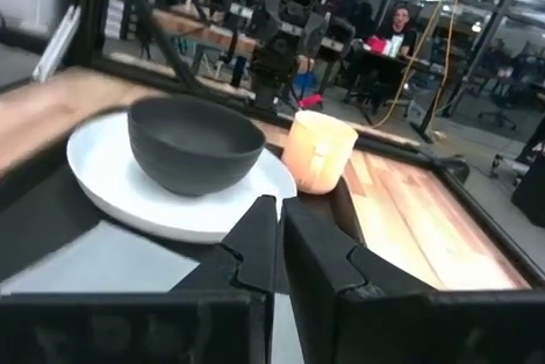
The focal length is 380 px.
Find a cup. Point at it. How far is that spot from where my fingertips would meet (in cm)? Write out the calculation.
Where the fingertips would meet: at (284, 218), depth ≈ 10.9 cm
Cup: at (320, 142), depth ≈ 48.1 cm
Ahead = object depth − fingertip depth = 48.1 − 10.9 = 37.2 cm
Right of the fingertips ≈ 8.2 cm
Down from the fingertips ≈ -3.3 cm
Distance = √(ahead² + right² + down²) = √(37.2² + 8.2² + (-3.3)²) = 38.2 cm
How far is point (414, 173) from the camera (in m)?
0.71
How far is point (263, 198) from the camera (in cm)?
10.4
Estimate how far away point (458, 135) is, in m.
4.62
